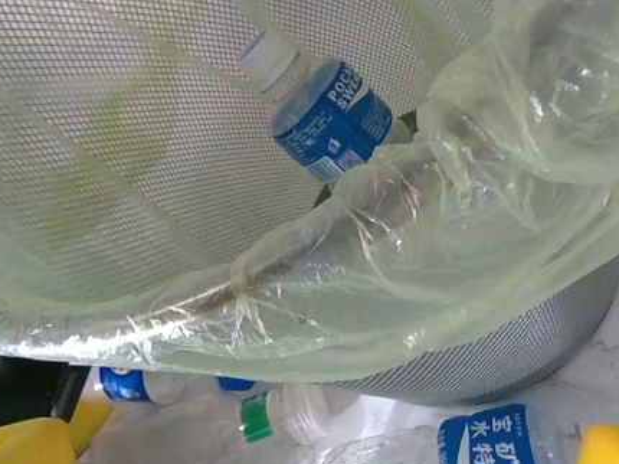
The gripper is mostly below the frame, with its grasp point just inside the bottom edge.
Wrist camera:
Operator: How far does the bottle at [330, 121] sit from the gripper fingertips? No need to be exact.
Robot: My estimate: 25cm.
